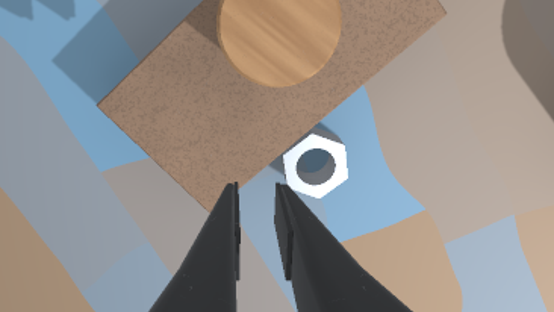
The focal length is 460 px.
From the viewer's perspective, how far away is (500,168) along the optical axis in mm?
271

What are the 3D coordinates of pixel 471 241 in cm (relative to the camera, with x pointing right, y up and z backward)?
(11.6, -5.2, -28.7)

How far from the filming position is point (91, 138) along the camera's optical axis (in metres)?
0.241

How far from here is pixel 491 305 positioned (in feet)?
1.002

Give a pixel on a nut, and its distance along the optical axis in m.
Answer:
[321,176], 0.252 m

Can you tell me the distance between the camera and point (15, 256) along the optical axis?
0.261 meters

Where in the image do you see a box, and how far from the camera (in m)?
(244, 117), 0.219 m

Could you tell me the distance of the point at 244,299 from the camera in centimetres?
28.6

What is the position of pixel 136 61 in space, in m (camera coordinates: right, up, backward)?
(-0.072, 0.048, -0.229)

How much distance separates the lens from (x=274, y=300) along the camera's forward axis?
28.9cm

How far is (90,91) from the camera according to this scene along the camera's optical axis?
23.2 centimetres

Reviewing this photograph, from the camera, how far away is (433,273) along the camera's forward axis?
292 mm

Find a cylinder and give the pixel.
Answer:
(279, 21)
